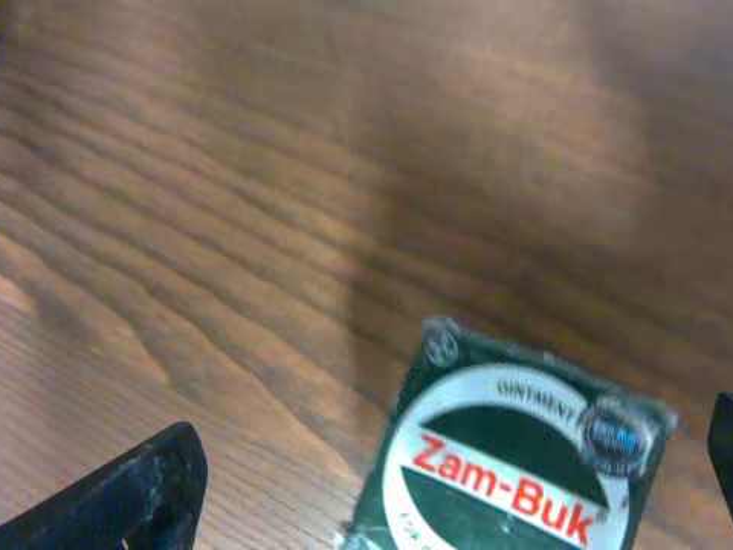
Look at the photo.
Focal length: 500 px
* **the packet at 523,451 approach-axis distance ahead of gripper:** 14 mm
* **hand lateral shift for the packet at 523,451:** right 19 mm
